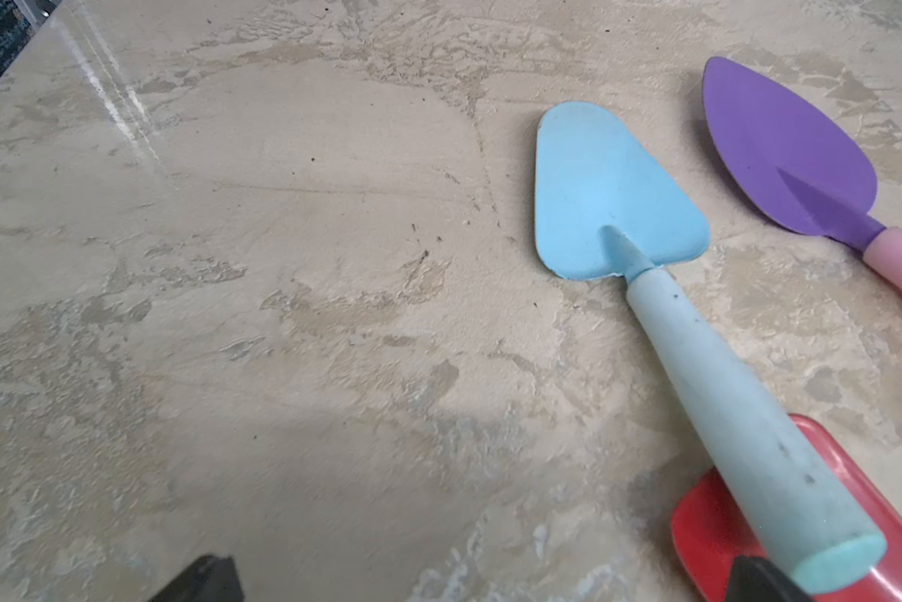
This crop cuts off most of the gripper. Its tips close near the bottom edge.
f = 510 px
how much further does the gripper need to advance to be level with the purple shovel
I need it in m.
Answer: 0.175m
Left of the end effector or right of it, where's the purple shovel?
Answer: right
